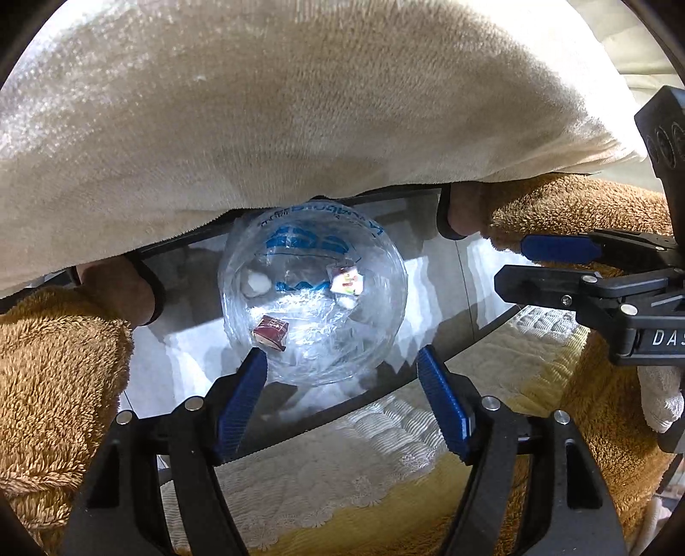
Looking at this photo, would you say the dark red wrapper at (x=271, y=332) is nearer to the camera than the surface at (x=364, y=72)?
No.

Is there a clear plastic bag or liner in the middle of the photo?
Yes, there is.

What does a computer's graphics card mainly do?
It mainly processes and produces the images shown on a display.

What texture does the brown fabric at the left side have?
Fluffy and tufted

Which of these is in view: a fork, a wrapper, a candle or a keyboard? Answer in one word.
Wrapper

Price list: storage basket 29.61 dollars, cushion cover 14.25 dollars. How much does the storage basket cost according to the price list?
The storage basket costs 29.61 dollars.

